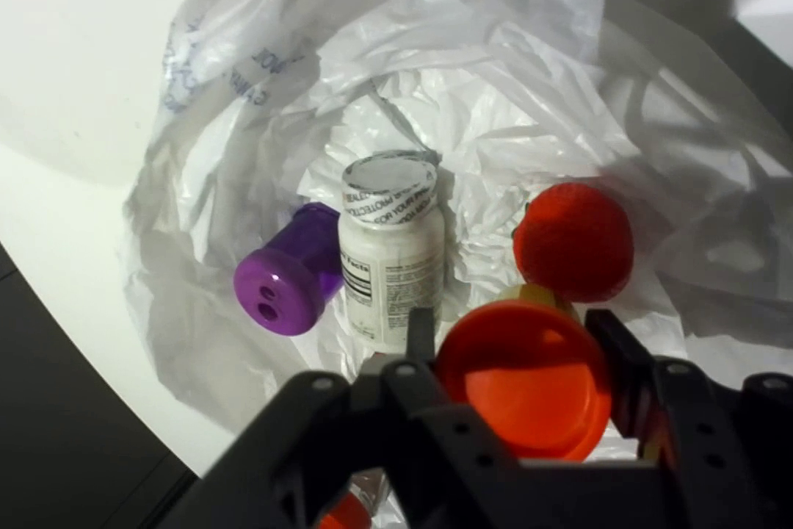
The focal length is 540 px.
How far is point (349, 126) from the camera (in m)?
0.23
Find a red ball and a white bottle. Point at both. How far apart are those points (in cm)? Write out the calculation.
Red ball: at (576, 242), depth ≈ 18.0 cm
White bottle: at (393, 272), depth ≈ 22.3 cm
Gap across the image ≈ 6.4 cm
Depth gap = 22.3 − 18.0 = 4.3 cm
Distance = √(gap across the image² + depth gap²) = √(6.4² + 4.3²) = 7.7 cm
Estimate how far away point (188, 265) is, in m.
0.25
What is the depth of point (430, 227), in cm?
22.1
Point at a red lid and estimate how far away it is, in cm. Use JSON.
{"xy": [529, 383], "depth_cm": 14.8}
